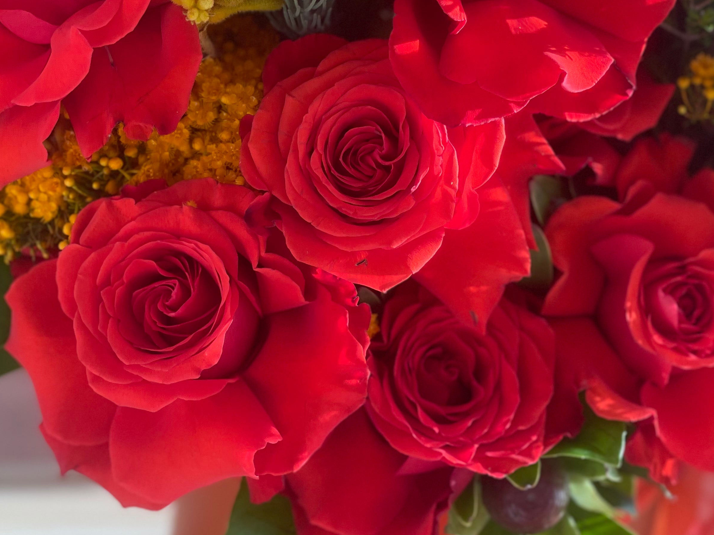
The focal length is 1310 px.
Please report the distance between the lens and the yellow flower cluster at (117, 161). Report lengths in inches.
Around 13.7 in.

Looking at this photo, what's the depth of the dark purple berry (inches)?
Around 14.4 in.

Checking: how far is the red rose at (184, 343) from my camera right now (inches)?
Around 12.7 in.

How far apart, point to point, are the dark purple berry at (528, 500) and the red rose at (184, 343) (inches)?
Around 4.4 in.

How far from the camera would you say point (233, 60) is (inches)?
Around 14.1 in.

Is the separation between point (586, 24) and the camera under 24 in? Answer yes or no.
Yes.

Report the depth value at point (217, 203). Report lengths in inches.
Around 13.2 in.

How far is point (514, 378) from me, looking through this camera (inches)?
Around 14.0 in.

